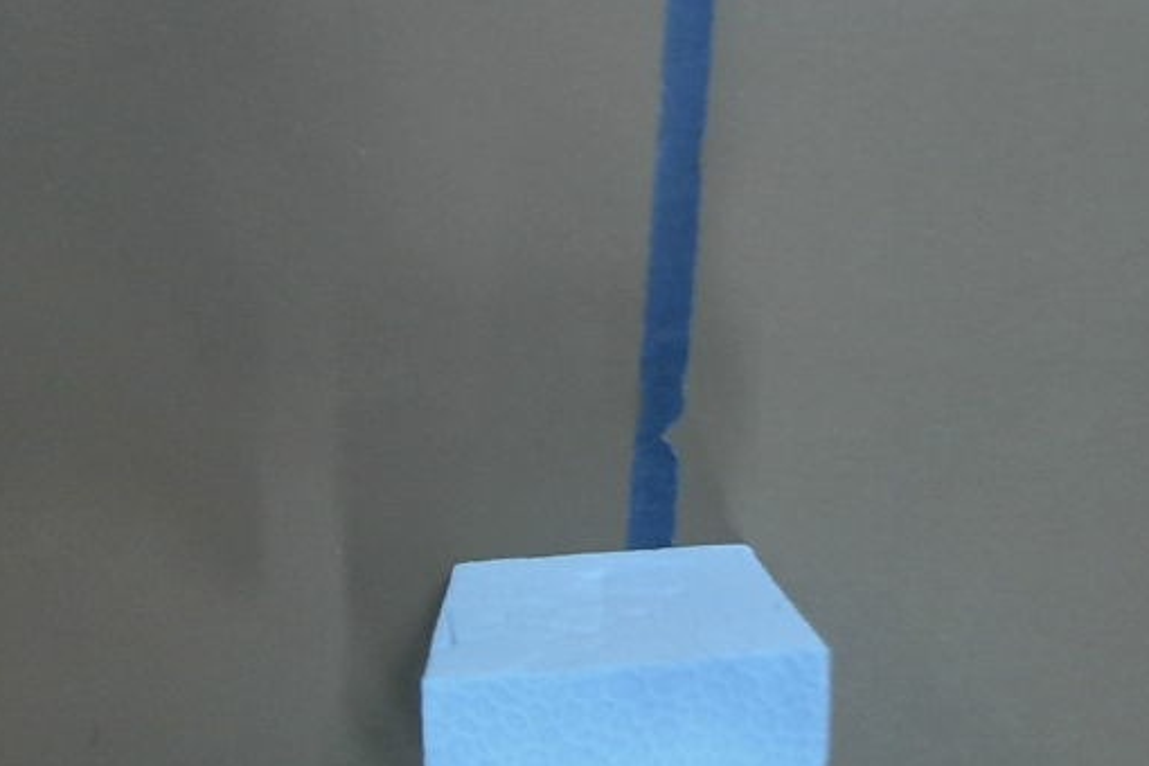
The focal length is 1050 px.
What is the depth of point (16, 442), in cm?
21.1
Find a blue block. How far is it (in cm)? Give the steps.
Position in the image: (636, 688)
Edges: (424, 684), (827, 684)
Apparent size = 827 - 424 = 403 px
True size ~ 6.2 cm
Distance = focal length * true size / apparent size = 1050 * 6.2 / 403 = 16.2 cm
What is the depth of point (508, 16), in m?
0.214
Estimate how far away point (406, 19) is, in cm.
21.3
